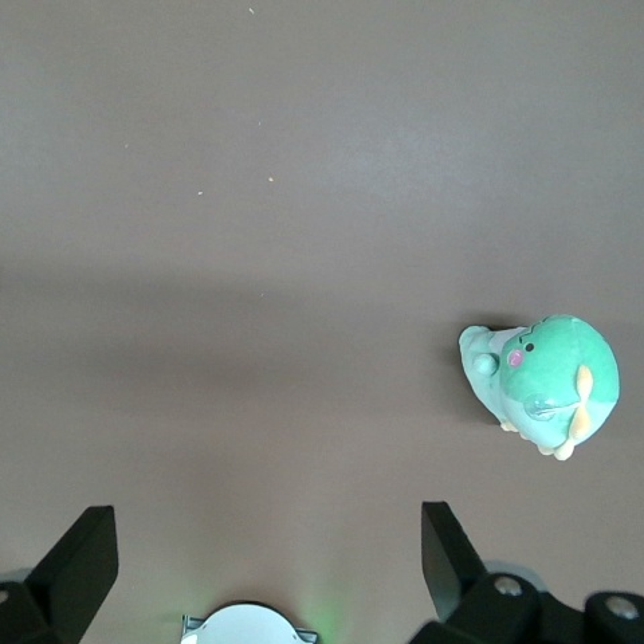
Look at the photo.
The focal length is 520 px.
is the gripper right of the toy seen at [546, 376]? No
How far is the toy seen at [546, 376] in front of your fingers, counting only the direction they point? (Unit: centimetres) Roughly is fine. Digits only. 29
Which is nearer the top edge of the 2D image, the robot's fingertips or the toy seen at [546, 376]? The toy seen at [546, 376]
